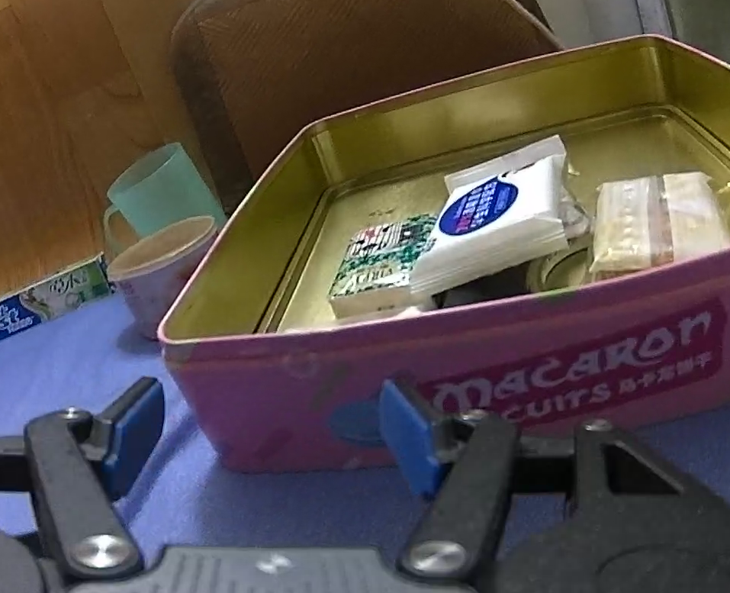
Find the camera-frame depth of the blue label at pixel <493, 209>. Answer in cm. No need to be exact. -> ~27 centimeters
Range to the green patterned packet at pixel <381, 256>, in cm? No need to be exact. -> ~29 centimeters
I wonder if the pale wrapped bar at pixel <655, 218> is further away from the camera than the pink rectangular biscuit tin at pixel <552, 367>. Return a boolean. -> true
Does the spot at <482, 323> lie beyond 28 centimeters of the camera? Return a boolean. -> false
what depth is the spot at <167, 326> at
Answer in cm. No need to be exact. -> ~21 centimeters
